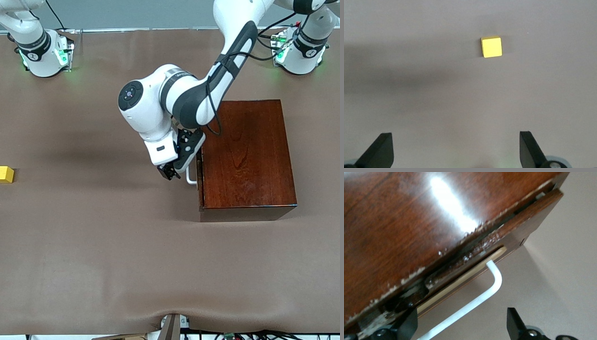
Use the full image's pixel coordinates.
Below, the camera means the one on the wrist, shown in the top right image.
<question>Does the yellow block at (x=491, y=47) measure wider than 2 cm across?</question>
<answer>Yes</answer>
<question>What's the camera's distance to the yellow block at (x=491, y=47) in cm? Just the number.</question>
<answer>58.0</answer>
